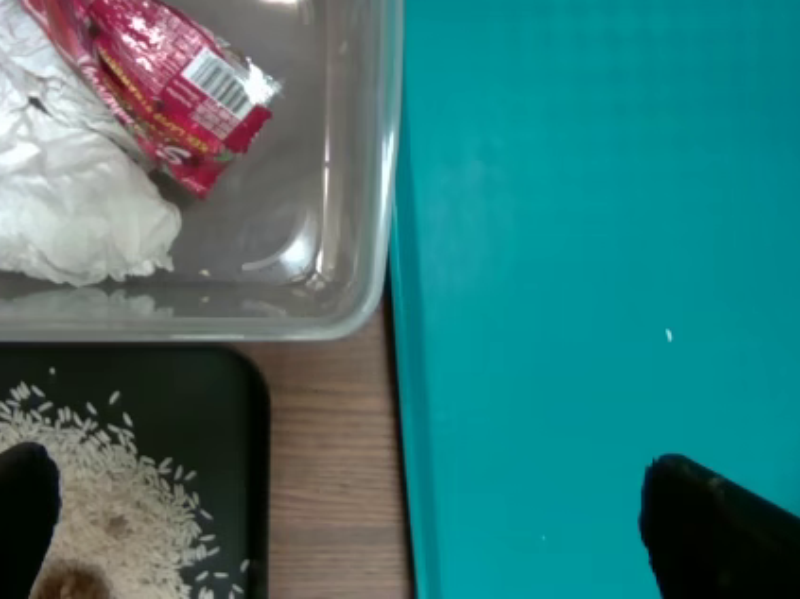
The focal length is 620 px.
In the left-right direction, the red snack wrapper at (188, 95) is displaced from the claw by 7 centimetres to the left.
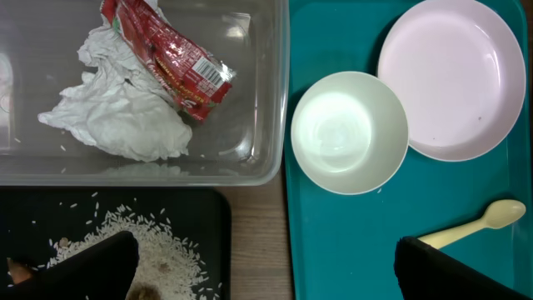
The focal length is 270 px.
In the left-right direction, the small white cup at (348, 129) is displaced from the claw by 9 centimetres to the right.
